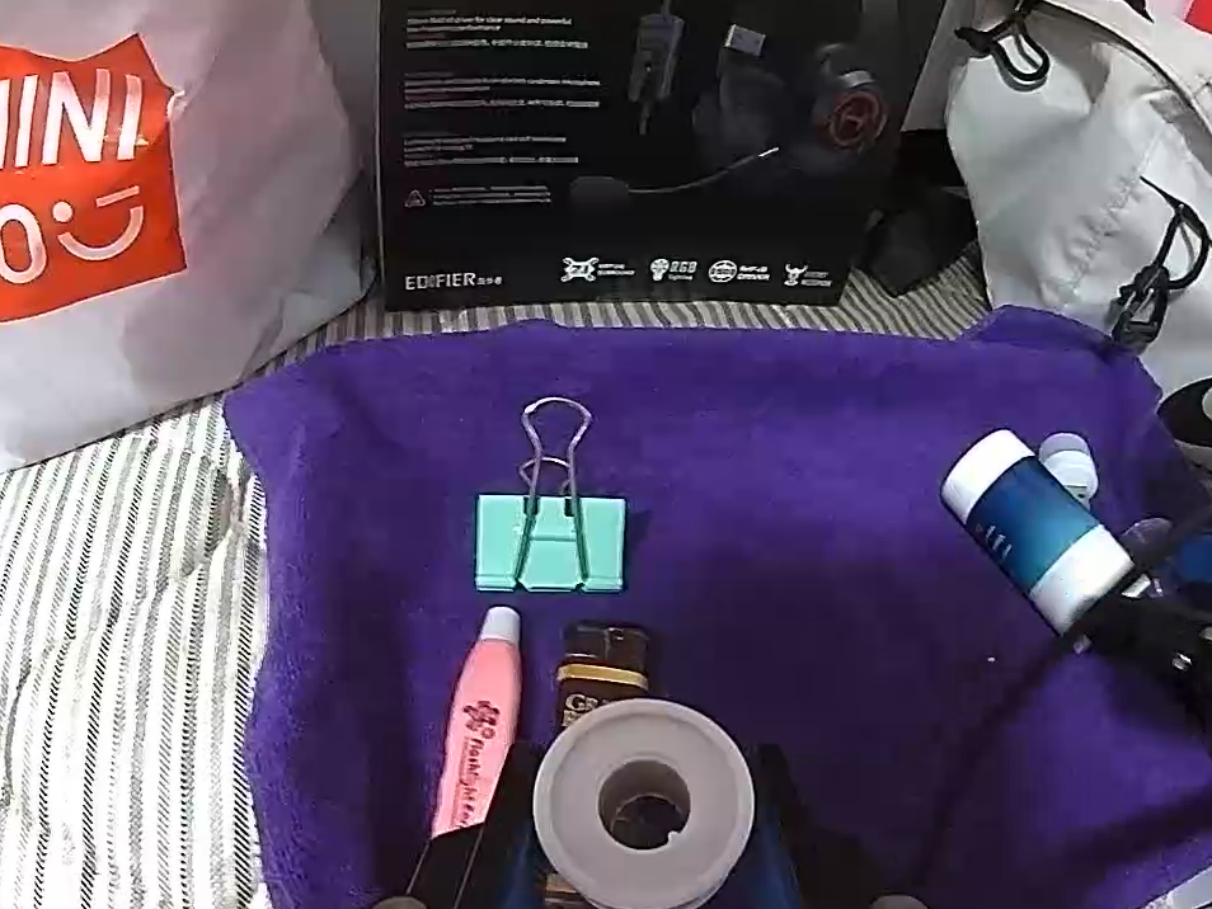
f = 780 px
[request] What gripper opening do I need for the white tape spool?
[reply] 0.029 m
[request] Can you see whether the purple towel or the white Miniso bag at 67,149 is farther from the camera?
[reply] the purple towel
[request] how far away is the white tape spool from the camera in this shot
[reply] 0.102 m
